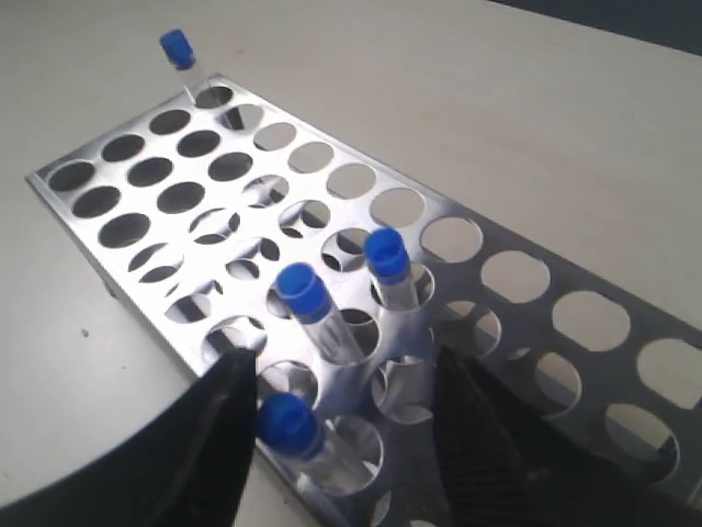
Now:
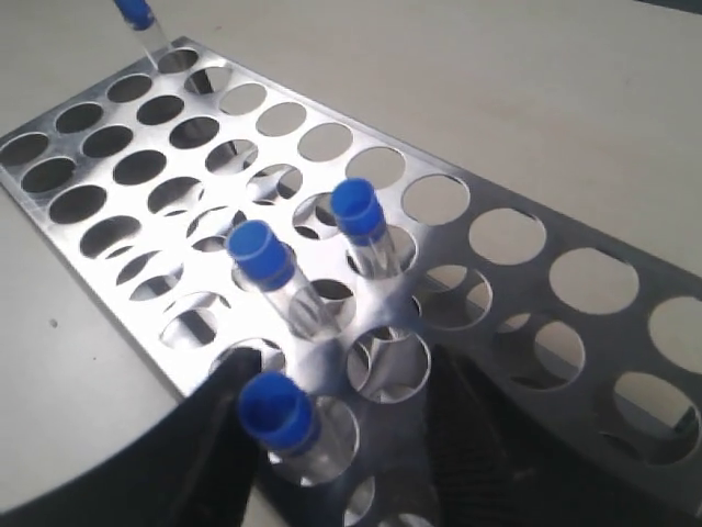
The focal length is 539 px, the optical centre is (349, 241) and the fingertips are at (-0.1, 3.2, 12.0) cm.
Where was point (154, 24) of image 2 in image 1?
[194, 65]
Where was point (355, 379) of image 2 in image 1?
[377, 401]
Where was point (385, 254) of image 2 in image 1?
[407, 291]
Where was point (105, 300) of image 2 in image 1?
[152, 321]
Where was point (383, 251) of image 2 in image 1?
[406, 289]
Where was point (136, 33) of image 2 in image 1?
[178, 72]
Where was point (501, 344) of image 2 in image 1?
[509, 372]
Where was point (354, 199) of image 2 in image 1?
[384, 245]
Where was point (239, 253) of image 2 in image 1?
[286, 292]
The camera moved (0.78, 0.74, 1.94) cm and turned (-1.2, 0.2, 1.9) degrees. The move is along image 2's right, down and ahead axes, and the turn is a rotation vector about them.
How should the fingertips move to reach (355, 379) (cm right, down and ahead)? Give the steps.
Same point in image 1: (377, 401)
Lens distortion: small
With the camera's turn undone = (377, 401) rotated by (1.2, -0.2, -1.9) degrees = (380, 388)
Disparity in x = 380 - 355 = 25 px
Pixels from centre = 380 - 349 = 31 px
Depth = (focal length · move right - pixels from centre · move ahead) / disparity = (539 · 0.78 - 31 · 1.94) / 25 = (420.42 - 60.14) / 25 = 360.28 / 25 = 14.4 cm
Right of the camera = (x - centre x) · depth / focal length = (355 - 349) · 14.4 / 539 = 0.2 cm
Down from the camera = (y - centre y) · depth / focal length = (379 - 241) · 14.4 / 539 = 3.7 cm
From the fingertips = (right, down, depth) - fingertips = (0.2, 3.7, 14.4) - (-0.1, 3.2, 12.0) = (0.3, 0.5, 2.4) cm
Is that point where the fingertips would close? no
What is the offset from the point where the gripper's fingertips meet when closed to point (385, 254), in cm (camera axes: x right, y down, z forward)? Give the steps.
Same point in image 1: (407, 291)
Lens distortion: small
With the camera's turn undone = (407, 291) rotated by (1.2, -0.2, -1.9) degrees = (406, 278)
Disparity in y = 278 - 254 = 24 px
Pixels from centre = 278 - 241 = 37 px
Depth = (focal length · move down - pixels from centre · move ahead) / disparity = (539 · 0.74 - 37 · 1.94) / 24 = (398.86 - 71.78) / 24 = 327.08 / 24 = 13.6 cm
Right of the camera = (x - centre x) · depth / focal length = (385 - 349) · 13.6 / 539 = 0.9 cm
Down from the camera = (y - centre y) · depth / focal length = (254 - 241) · 13.6 / 539 = 0.3 cm
From the fingertips = (right, down, depth) - fingertips = (0.9, 0.3, 13.6) - (-0.1, 3.2, 12.0) = (1.0, -2.9, 1.6) cm
Is that point where the fingertips would close? no
